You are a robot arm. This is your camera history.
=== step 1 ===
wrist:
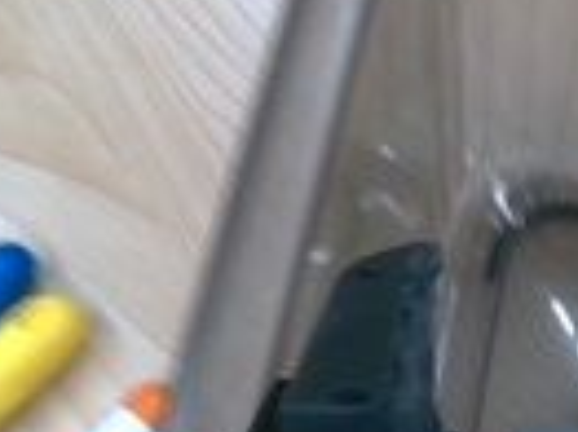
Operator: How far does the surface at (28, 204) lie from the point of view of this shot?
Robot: 262 millimeters.
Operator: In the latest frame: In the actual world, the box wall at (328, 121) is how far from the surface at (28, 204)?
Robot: 162 millimeters.
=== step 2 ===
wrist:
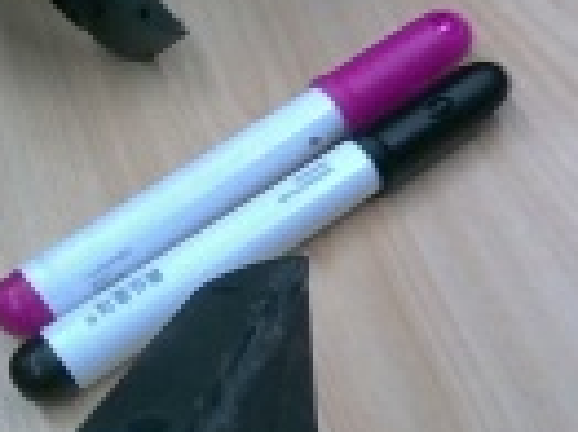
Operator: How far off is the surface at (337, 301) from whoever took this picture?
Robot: 225 millimeters.
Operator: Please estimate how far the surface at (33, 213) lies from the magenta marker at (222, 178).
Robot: 49 millimeters.
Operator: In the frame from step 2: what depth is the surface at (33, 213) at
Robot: 250 millimeters.
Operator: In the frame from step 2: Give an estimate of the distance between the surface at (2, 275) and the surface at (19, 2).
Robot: 93 millimeters.
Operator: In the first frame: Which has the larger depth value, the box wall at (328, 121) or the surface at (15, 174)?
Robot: The surface at (15, 174).
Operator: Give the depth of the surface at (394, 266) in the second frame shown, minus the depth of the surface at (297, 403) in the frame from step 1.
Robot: 154 millimeters.
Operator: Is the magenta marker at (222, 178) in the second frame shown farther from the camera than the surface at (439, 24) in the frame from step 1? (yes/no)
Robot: Yes.
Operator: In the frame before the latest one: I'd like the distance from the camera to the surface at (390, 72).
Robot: 137 millimeters.
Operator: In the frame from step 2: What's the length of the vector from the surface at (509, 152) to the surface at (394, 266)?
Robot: 46 millimeters.
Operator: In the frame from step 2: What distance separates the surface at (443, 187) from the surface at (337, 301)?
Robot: 42 millimeters.
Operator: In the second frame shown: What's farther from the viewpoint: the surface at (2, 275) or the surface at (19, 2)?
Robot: The surface at (19, 2).
